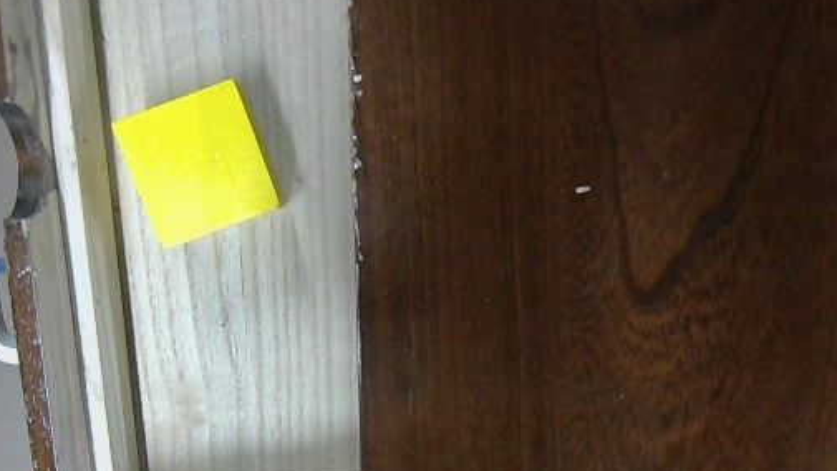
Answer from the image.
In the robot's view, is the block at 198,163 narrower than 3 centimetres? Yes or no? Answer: No
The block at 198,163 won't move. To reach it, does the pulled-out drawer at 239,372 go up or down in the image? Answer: up
